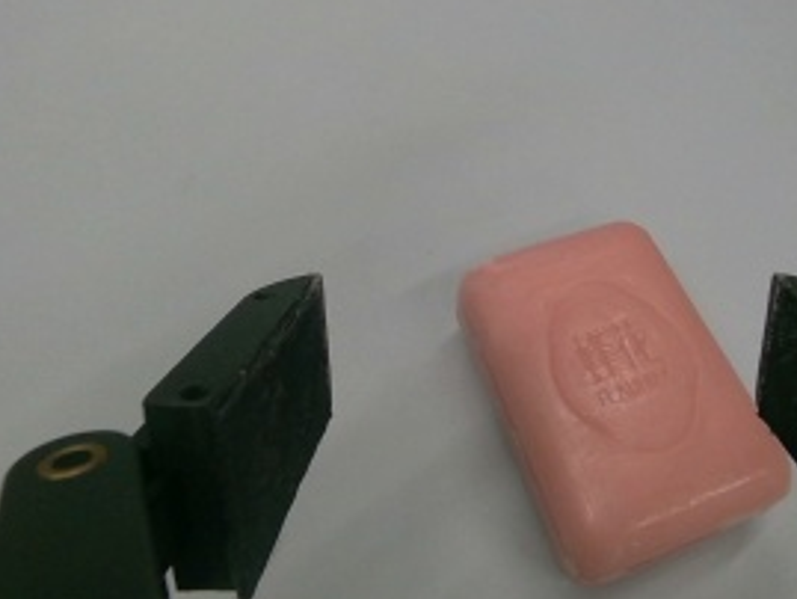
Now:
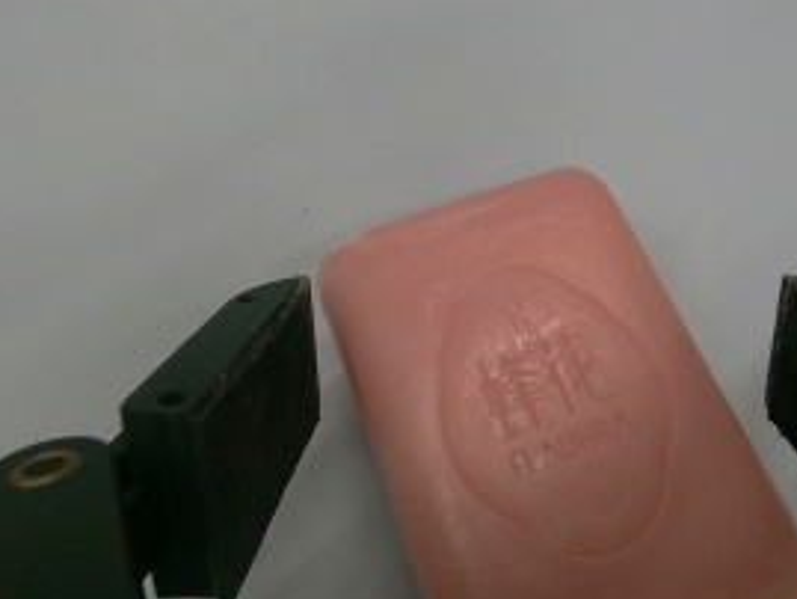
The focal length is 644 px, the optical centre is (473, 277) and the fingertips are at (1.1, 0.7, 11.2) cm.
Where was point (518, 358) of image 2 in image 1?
[598, 335]
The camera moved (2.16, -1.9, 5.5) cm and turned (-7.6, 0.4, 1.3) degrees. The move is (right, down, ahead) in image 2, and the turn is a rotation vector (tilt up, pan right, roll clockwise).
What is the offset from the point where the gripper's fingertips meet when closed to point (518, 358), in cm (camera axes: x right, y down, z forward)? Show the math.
In image 1: (598, 335)
Lens distortion: small
Without the rotation = (598, 335) rotated by (7.6, -0.4, -1.3) degrees = (593, 247)
Shift in y = 247 − 358 = -111 px
Pixels from centre = 247 − 277 = -30 px
Depth = (focal length × move down − pixels from centre × move ahead) / shift = (644 × (-1.9) − (-30) × 5.5) / (-111) = (-1223.6 − (-165)) / (-111) = -1058.6 / (-111) = 9.5 cm
Right of the camera = (x − centre x) × depth / focal length = (518 − 473) × 9.5 / 644 = 0.7 cm
Down from the camera = (y − centre y) × depth / focal length = (358 − 277) × 9.5 / 644 = 1.2 cm
From the fingertips = (right, down, depth) − fingertips = (0.7, 1.2, 9.5) − (1.1, 0.7, 11.2) = (-0.4, 0.5, -1.7) cm
Between the fingers? yes
